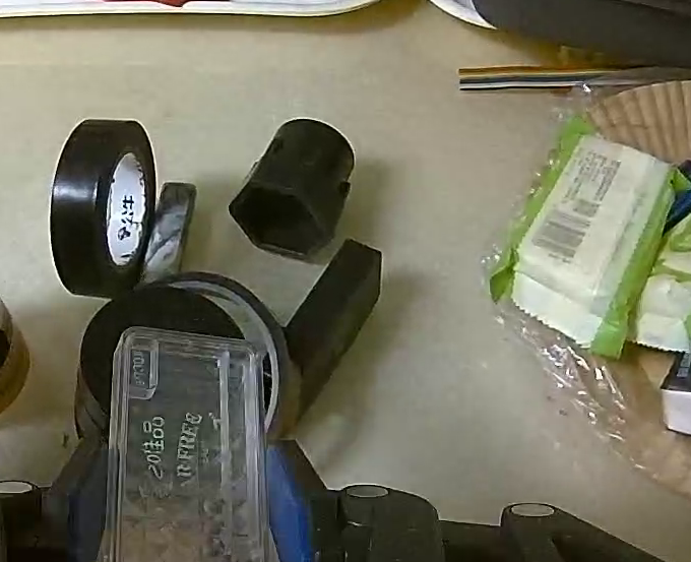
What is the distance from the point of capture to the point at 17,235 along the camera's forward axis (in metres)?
0.339

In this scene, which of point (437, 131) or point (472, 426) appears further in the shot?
point (437, 131)

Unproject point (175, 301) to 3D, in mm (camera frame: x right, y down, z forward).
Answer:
(-59, 7, 260)

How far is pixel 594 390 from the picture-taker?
0.274 metres

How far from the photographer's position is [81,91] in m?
0.398

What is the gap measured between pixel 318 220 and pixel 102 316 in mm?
97

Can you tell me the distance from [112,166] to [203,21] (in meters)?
0.195

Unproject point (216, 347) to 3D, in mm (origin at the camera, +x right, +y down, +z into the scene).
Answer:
(-26, 14, 156)

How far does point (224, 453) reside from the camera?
0.460ft

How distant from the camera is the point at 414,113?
1.260 feet

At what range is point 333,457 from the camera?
27.8 cm

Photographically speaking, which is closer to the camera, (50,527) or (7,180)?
(50,527)

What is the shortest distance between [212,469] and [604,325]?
18.3 centimetres

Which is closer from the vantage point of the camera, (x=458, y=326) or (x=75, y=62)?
(x=458, y=326)

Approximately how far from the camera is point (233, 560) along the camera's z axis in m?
0.127

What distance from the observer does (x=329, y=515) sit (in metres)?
0.102

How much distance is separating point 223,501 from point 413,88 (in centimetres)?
30.4

